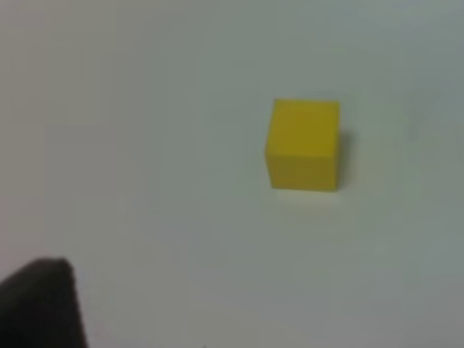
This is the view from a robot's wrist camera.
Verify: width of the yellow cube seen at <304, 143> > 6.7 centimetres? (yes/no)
no
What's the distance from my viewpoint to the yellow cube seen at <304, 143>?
about 38.3 centimetres
